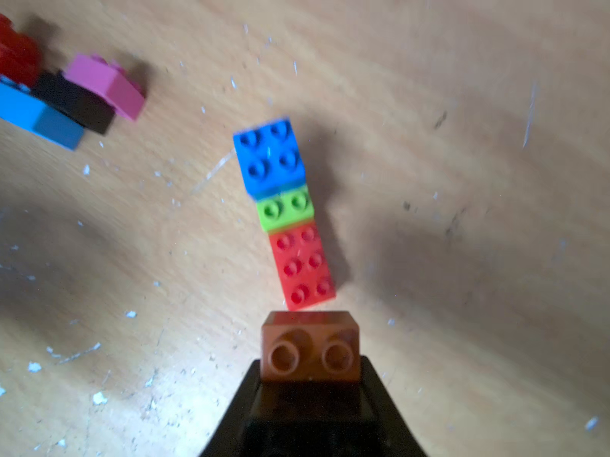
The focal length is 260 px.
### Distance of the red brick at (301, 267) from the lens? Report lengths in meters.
Roughly 0.159 meters.

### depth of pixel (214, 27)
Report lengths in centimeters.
21.1 centimeters or so.

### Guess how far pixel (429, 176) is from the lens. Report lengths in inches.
7.6 inches from the camera.

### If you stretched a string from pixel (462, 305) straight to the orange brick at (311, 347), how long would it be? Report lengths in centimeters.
Roughly 14.7 centimeters in a straight line.

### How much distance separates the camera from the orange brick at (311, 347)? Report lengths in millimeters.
Roughly 80 millimeters.

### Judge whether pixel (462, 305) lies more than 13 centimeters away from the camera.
yes

